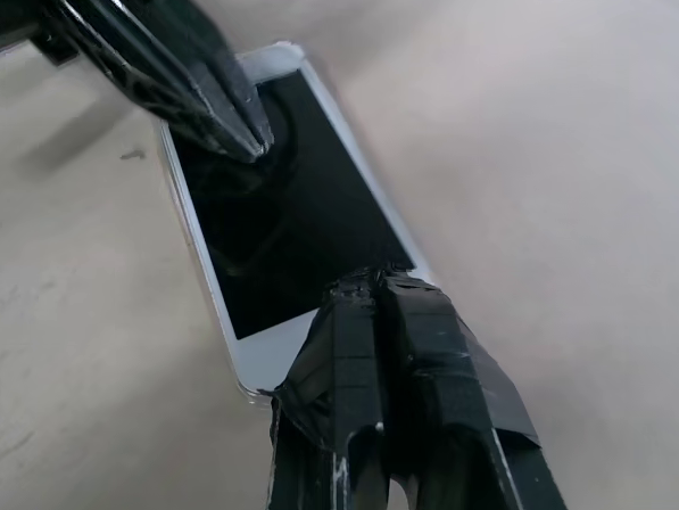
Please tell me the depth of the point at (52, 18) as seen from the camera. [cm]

Its depth is about 11.7 cm.

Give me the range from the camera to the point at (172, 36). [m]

About 0.118 m from the camera.

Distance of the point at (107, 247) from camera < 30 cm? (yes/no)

yes

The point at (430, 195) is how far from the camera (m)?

0.132 m from the camera.

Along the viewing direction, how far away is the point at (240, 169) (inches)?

It's 5.4 in away.

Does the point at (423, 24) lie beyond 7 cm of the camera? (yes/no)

yes

